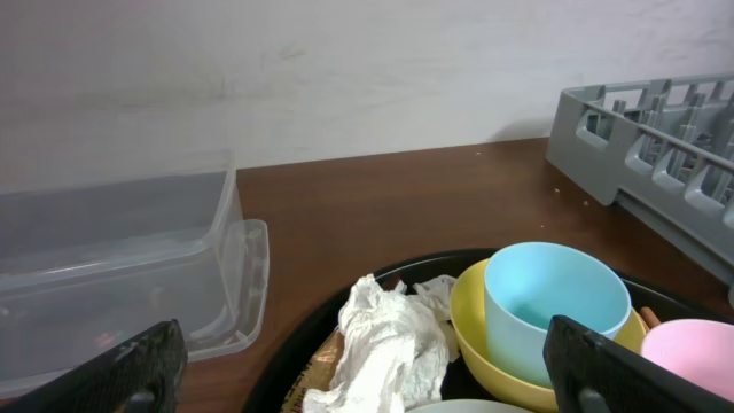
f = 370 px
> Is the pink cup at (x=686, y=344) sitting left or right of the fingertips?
To bring the tool in line with the pink cup at (x=686, y=344), nudge it right.
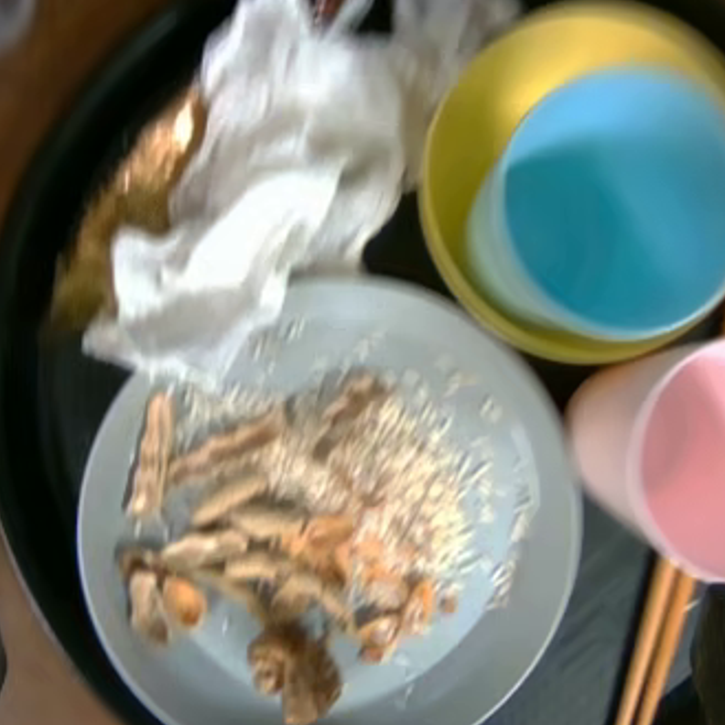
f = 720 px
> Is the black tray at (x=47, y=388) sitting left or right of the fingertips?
To bring the tool in line with the black tray at (x=47, y=388), nudge it left.
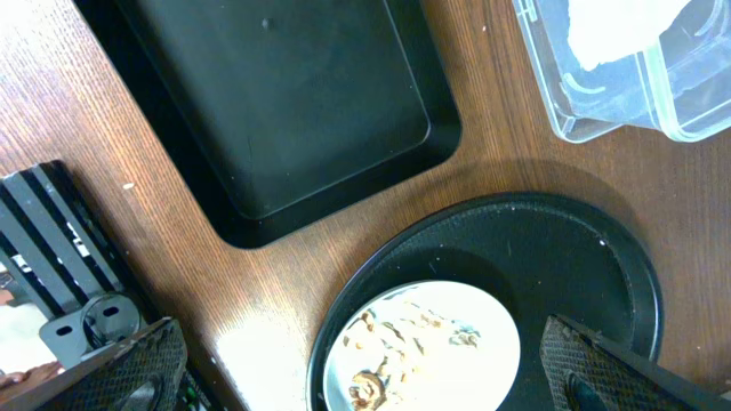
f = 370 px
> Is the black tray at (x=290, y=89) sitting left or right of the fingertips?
To bring the tool in line with the black tray at (x=290, y=89), nudge it left.
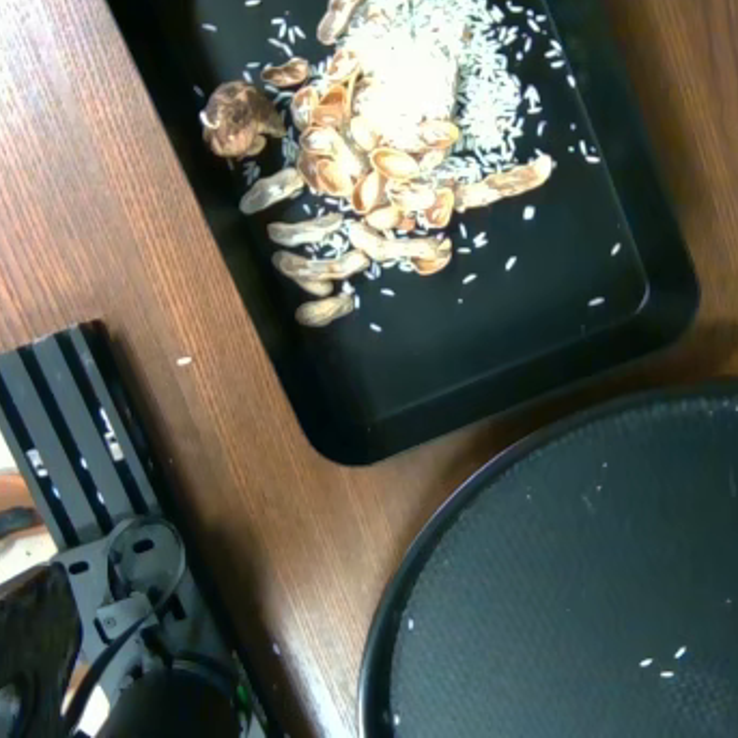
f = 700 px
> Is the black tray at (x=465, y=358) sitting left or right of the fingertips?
To bring the tool in line with the black tray at (x=465, y=358), nudge it right.
